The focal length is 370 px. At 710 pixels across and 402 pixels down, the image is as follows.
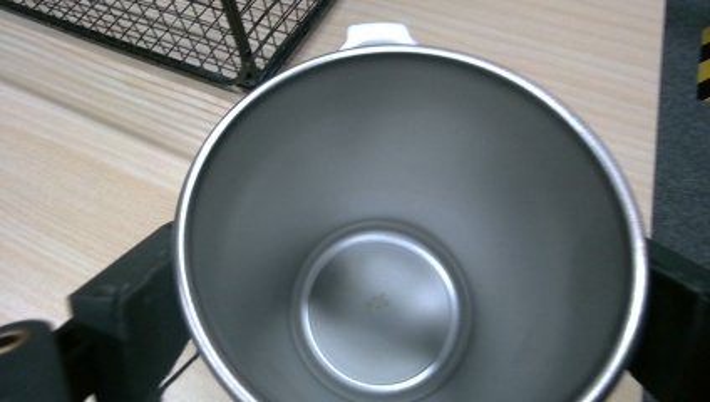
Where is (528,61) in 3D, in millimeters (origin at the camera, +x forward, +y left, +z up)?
(228, -109, 88)

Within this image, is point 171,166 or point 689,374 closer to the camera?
point 689,374

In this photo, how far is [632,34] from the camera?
0.779ft

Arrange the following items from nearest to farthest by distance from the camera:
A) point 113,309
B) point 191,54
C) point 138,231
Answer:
1. point 113,309
2. point 138,231
3. point 191,54

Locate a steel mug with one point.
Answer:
(401, 252)

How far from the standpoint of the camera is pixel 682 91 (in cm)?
121.9

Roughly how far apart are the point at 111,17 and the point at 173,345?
0.272 metres

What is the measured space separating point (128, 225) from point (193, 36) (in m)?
0.133

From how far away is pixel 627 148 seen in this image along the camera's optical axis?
0.646ft

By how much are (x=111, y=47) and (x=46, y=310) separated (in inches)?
6.76

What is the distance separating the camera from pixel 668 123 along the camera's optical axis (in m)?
1.155

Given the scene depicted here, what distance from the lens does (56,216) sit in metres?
0.181

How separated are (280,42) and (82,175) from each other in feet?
0.451

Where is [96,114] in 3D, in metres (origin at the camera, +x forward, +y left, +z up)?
(0.212, 0.151, 0.050)

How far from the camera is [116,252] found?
172 millimetres

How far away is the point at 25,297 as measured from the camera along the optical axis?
16.2cm

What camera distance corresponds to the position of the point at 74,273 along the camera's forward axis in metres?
0.167

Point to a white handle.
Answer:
[377,32]

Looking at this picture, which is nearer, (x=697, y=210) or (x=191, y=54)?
(x=191, y=54)
